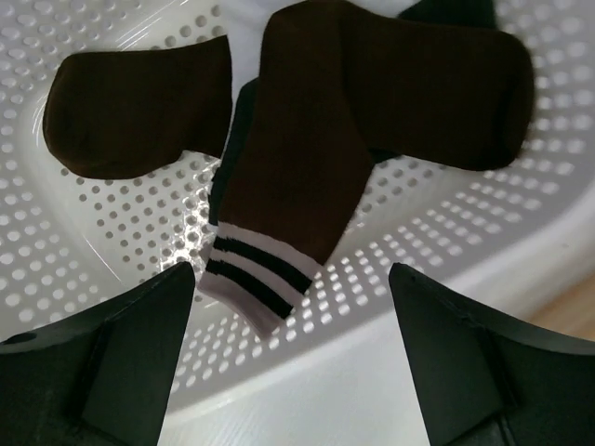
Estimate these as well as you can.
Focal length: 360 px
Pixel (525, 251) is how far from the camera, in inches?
approximately 6.9 in
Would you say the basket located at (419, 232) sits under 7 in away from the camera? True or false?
false
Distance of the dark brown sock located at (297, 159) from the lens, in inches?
approximately 8.2 in
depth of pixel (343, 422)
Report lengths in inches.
approximately 11.9 in
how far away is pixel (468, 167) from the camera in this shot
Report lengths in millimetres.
approximately 239 mm
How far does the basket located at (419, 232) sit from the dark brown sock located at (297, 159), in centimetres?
approximately 9.1 cm
